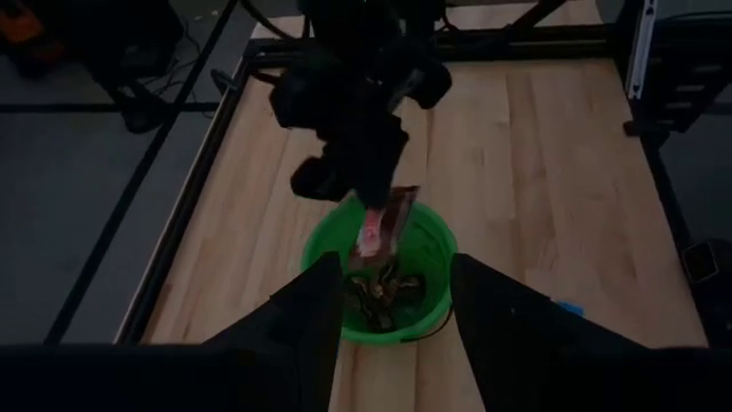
fingertips to the brown candy located at 387,223 under 0.4m? Yes or no?
yes
